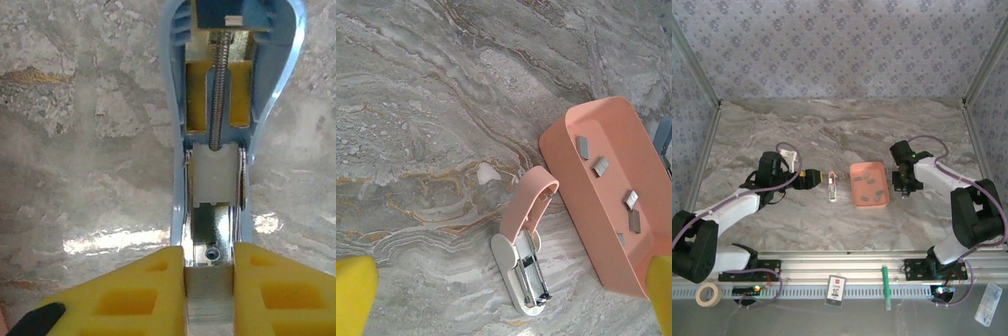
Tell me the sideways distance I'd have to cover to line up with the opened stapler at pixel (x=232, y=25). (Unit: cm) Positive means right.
+0.4
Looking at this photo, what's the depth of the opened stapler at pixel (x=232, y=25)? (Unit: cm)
7.0
